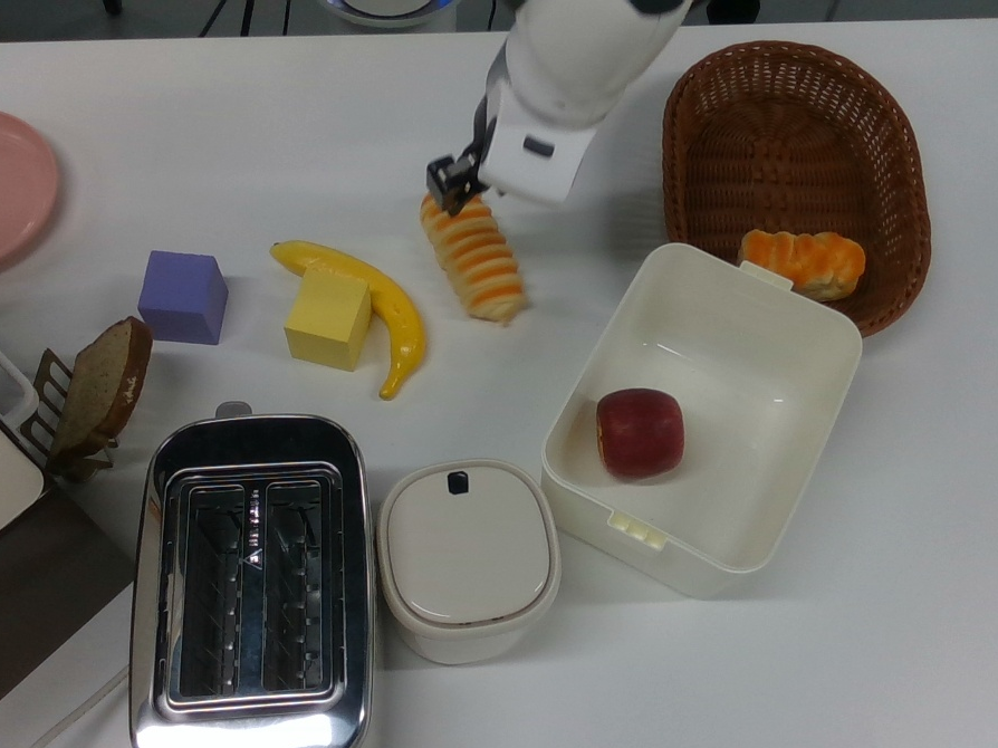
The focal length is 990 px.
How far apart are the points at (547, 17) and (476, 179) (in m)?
0.231
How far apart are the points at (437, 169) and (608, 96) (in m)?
0.171
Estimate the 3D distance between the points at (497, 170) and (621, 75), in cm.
10.5
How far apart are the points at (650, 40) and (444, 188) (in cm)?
23.3
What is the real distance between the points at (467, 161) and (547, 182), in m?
0.120
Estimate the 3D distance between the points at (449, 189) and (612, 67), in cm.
20.5
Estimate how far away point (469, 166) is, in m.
0.784
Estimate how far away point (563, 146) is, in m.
0.684
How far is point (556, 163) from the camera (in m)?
0.685
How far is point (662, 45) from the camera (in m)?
0.607
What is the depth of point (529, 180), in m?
0.682
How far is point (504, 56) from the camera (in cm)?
67.6
